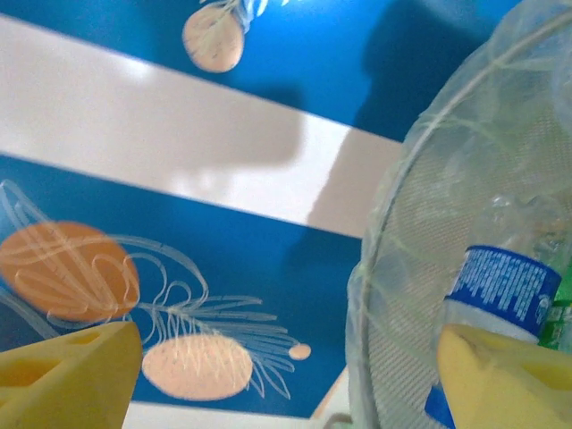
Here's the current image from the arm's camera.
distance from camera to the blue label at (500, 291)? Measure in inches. 8.1 inches or so.
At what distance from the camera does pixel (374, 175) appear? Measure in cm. Around 37.5 centimetres.
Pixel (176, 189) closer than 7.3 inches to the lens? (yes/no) No.
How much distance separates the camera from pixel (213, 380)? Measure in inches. I'd say 22.0 inches.
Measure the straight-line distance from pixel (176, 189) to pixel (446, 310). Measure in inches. I get 10.7 inches.
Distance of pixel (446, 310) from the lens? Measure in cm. The depth is 23.1 centimetres.
